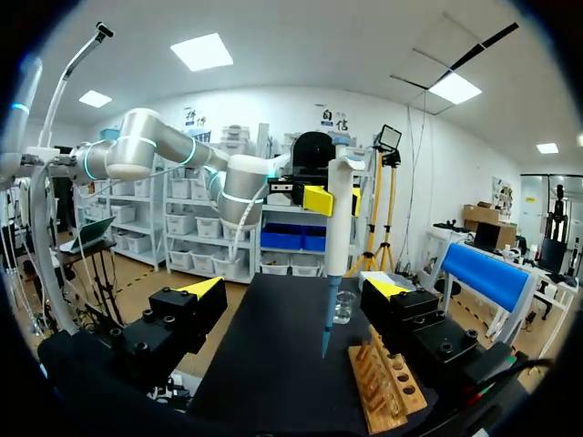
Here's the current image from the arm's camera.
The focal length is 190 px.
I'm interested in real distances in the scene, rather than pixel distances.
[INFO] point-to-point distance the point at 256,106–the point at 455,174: 3.33 m
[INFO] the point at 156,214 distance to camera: 2.28 m
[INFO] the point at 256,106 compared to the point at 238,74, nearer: the point at 238,74
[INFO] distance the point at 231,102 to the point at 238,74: 0.46 m
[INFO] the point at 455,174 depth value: 2.36 m
